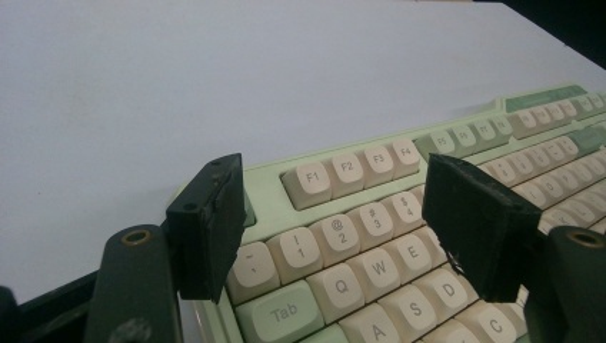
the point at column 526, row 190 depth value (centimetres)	17.4
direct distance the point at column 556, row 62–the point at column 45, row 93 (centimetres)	53.2
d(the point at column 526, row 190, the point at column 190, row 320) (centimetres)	18.3
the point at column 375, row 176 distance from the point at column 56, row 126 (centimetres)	17.3
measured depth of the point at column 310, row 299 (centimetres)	10.9
